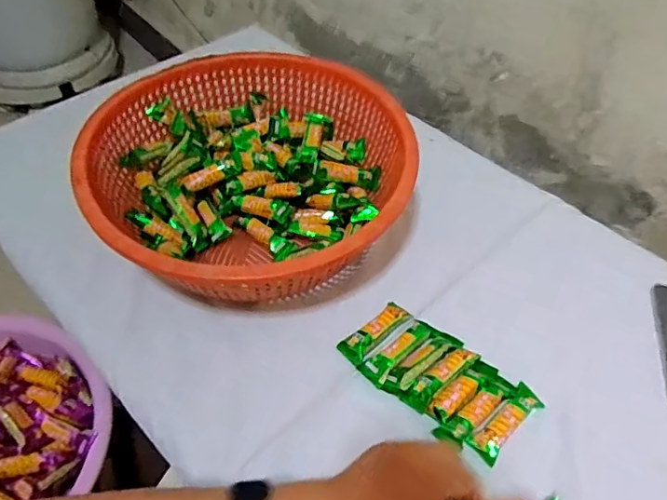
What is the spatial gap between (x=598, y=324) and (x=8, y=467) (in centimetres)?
67.2

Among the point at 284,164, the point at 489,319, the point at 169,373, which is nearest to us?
the point at 169,373

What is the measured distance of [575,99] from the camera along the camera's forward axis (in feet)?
2.591

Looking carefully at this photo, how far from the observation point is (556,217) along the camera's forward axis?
0.693 m

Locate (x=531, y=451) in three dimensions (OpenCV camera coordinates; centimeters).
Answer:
(19.0, 19.2, 49.8)

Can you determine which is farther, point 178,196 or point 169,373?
point 178,196

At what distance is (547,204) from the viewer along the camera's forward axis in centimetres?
71.4

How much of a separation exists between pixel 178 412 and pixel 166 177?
0.286m

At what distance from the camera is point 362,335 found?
21.83 inches

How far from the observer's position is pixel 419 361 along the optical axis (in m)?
0.536

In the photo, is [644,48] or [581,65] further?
[581,65]

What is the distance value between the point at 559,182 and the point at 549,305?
34.6 cm

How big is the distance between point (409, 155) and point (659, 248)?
0.509m

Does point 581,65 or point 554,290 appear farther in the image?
point 581,65

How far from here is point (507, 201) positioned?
706mm

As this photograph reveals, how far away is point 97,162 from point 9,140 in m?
0.290

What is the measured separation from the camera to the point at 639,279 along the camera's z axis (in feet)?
2.048

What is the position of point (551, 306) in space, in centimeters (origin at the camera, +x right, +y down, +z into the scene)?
(25.8, 6.7, 61.3)

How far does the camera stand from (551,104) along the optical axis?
2.721 ft

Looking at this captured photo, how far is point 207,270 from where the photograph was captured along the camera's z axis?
18.53 inches

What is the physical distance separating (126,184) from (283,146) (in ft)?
0.670

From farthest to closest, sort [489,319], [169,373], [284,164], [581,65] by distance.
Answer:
1. [581,65]
2. [284,164]
3. [489,319]
4. [169,373]

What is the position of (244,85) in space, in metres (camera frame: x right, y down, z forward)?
(-0.121, -0.226, 0.718)
